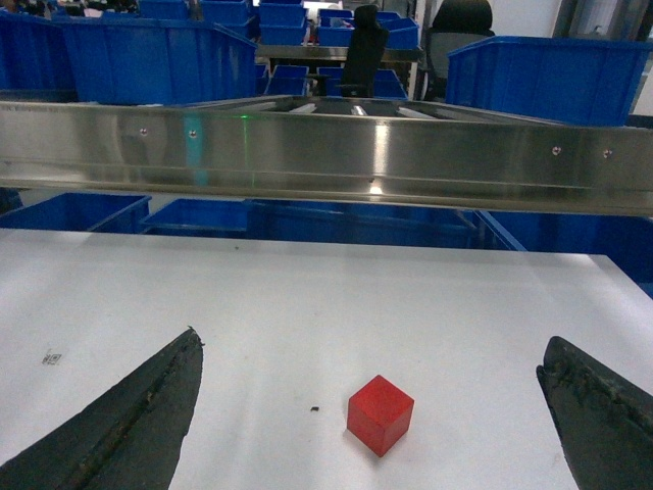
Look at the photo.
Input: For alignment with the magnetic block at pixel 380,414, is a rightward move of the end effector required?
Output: Yes
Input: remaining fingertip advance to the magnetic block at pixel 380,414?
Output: 11.9 cm
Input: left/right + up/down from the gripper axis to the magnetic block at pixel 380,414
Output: Right: 2.0 cm, down: 17.9 cm
